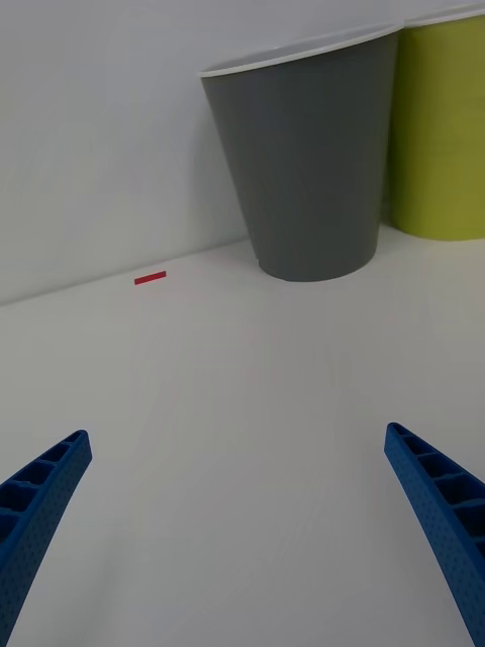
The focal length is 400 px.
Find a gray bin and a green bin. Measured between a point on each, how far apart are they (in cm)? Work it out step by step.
Gray bin: pixel (308, 171), depth ≈ 38.8 cm
Green bin: pixel (445, 131), depth ≈ 41.6 cm
Difference across the image ≈ 15.9 cm
Depth difference = 41.6 − 38.8 = 2.8 cm
Distance = √(difference across the image² + depth difference²) = √(15.9² + 2.8²) = 16.1 cm
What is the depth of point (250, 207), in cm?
45.0
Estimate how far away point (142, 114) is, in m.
0.483
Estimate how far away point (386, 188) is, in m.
0.554
